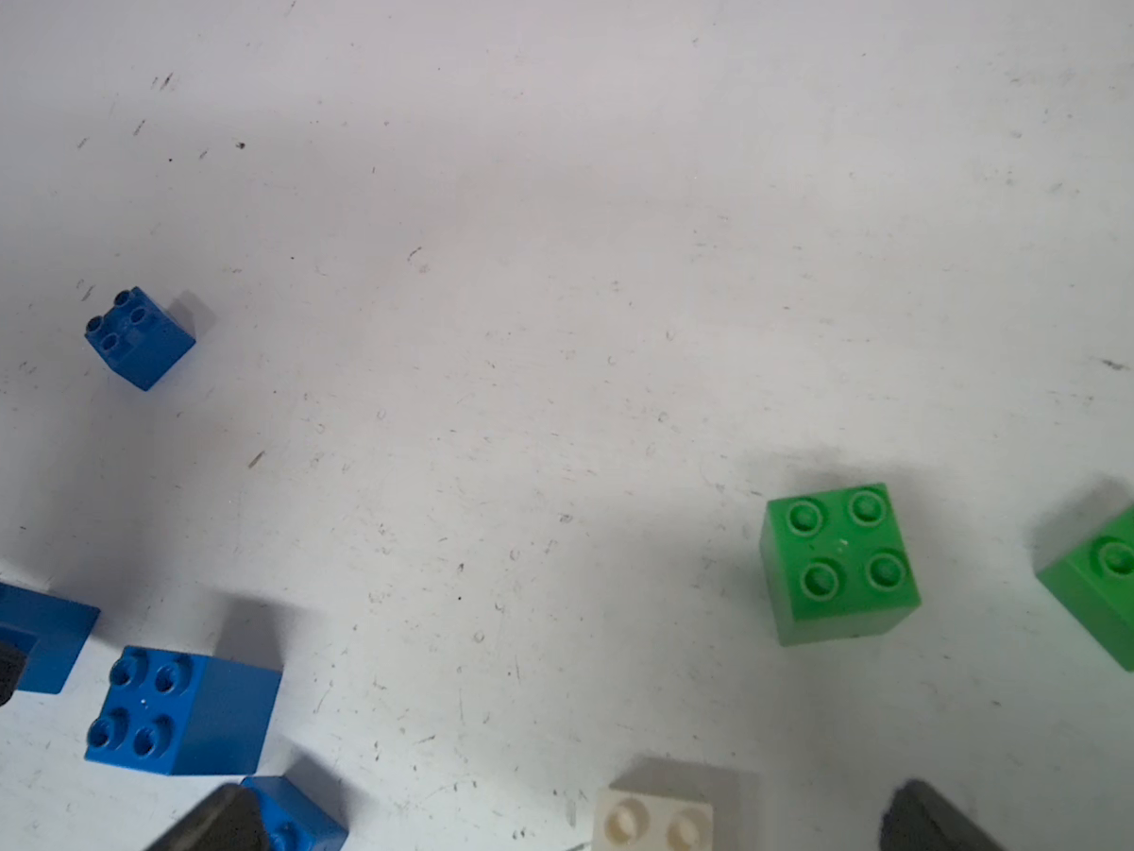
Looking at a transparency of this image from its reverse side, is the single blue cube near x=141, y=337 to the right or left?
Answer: right
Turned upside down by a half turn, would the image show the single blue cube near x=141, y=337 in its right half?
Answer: yes
